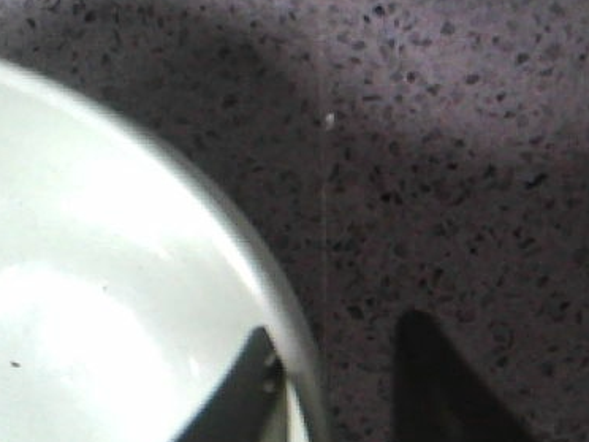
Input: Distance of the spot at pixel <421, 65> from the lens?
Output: ~14.9 cm.
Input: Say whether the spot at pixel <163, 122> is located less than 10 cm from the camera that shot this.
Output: No.
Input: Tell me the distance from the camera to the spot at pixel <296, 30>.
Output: ~15.3 cm.
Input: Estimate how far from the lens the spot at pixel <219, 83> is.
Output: ~15.7 cm.
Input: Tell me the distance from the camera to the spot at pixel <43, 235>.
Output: ~16.4 cm.
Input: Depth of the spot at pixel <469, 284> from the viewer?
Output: ~15.3 cm.
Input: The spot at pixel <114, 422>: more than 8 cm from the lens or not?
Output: Yes.
